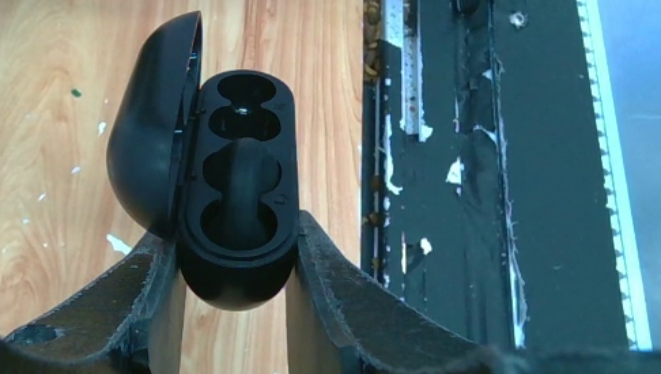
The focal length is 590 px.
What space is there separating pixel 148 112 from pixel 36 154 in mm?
210

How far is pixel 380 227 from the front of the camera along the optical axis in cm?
30.5

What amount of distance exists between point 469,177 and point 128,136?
24.2cm

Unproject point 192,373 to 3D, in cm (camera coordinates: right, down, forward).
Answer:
(-6.3, 8.4, 26.5)

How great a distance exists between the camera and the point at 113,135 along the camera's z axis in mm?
107

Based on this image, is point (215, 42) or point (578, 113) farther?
point (578, 113)

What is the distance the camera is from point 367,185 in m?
0.312

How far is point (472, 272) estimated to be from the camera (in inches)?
11.99

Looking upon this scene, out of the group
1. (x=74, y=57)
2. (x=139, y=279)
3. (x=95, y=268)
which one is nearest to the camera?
(x=139, y=279)

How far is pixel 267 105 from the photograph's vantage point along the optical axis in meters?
0.137

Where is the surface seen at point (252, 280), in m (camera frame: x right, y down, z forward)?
(-0.015, 0.017, 0.108)

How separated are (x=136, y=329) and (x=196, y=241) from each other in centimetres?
3.3

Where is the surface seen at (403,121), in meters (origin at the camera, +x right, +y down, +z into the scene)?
(0.038, -0.036, 0.326)

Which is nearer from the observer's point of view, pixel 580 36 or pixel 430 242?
pixel 430 242

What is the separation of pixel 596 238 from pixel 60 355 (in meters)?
0.305

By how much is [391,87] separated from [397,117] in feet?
0.061

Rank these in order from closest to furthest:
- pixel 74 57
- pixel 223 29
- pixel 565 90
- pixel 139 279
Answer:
pixel 139 279 → pixel 74 57 → pixel 223 29 → pixel 565 90

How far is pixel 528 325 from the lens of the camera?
0.299m

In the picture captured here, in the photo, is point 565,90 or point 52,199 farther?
point 565,90

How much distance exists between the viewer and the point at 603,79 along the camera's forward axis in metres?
0.354

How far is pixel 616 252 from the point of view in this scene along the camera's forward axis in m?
0.320

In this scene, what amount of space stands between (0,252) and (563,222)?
281mm

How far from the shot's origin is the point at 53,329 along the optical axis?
72 mm
